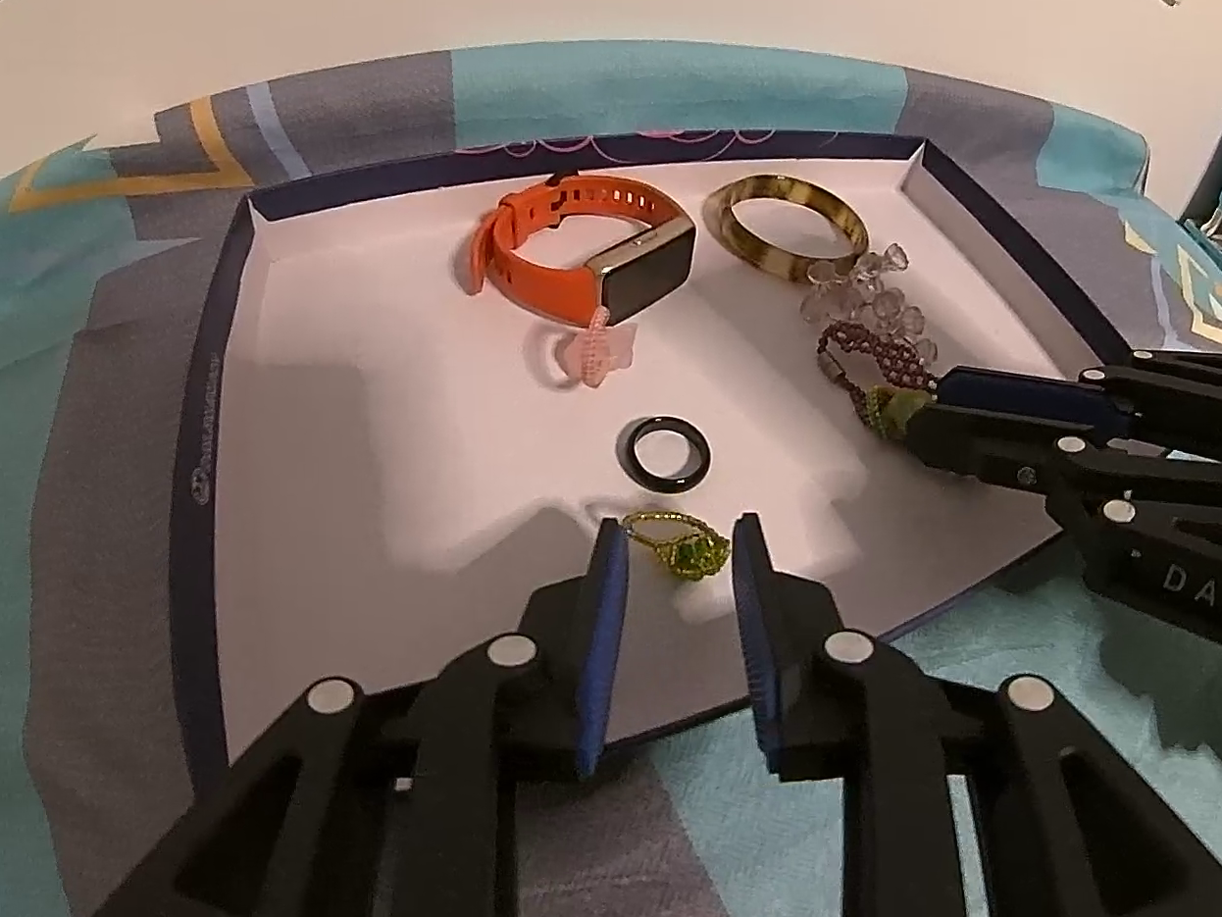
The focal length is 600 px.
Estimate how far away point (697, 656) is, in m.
0.126
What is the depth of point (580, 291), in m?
0.171
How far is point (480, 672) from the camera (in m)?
0.073
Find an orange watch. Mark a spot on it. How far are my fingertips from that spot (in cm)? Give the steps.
Where the fingertips would meet: pixel (675, 538), depth ≈ 13.1 cm
Orange watch: pixel (636, 272), depth ≈ 17.8 cm
Ahead = object depth - fingertip depth = 17.8 - 13.1 = 4.7 cm
Right of the fingertips ≈ -1.2 cm
Down from the fingertips ≈ -6.7 cm
Straight-line distance = √(ahead² + right² + down²) = √(4.7² + (-1.2)² + (-6.7)²) = 8.3 cm
